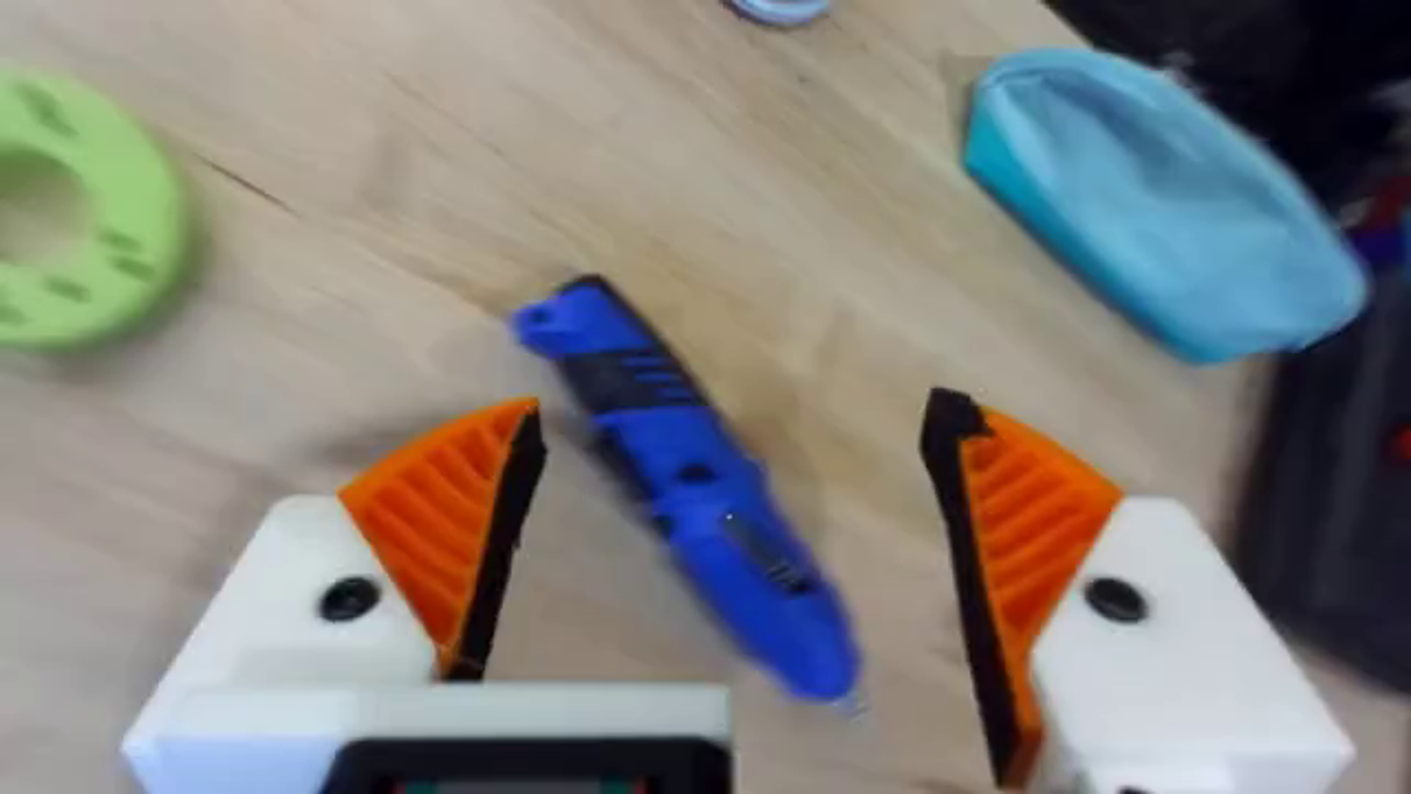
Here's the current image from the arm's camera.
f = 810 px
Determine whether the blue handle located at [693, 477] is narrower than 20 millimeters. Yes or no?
no
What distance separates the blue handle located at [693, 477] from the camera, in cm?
around 31.7 centimeters
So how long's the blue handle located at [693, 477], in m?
around 0.197 meters
